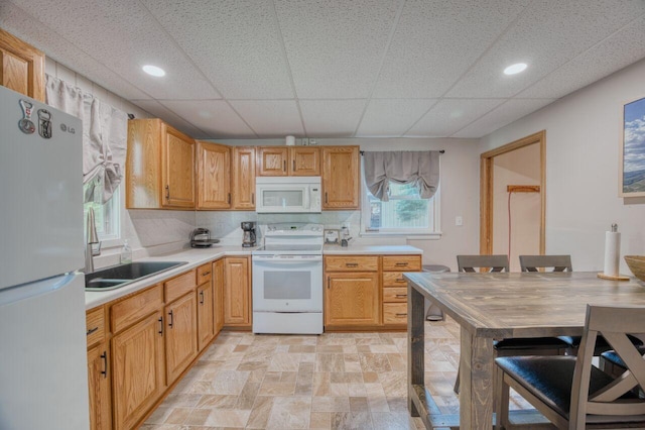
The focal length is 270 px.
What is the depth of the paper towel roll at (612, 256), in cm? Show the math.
Endpoints: (613, 231), (610, 276)
Physical size ~ 27.5 cm
Apparent size = sqrt((613 - 610)**2 + (276 - 231)**2) = 45 px
Distance from the camera = focal length * physical size / apparent size = 270 * 27.5 / 45 = 165.0 cm
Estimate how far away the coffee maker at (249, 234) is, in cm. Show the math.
Endpoints: (248, 221), (249, 247)
Physical size ~ 33.3 cm
Apparent size = sqrt((249 - 248)**2 + (247 - 221)**2) = 26 px
Distance from the camera = focal length * physical size / apparent size = 270 * 33.3 / 26 = 345.8 cm
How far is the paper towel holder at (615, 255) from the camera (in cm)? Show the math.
Endpoints: (613, 222), (624, 280)
Physical size ~ 35.5 cm
Apparent size = sqrt((624 - 613)**2 + (280 - 222)**2) = 59 px
Distance from the camera = focal length * physical size / apparent size = 270 * 35.5 / 59 = 162.5 cm
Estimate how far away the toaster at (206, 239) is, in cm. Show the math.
Endpoints: (189, 240), (219, 240)
Physical size ~ 36.8 cm
Apparent size = 219 - 189 = 30 px
Distance from the camera = focal length * physical size / apparent size = 270 * 36.8 / 30 = 331.2 cm
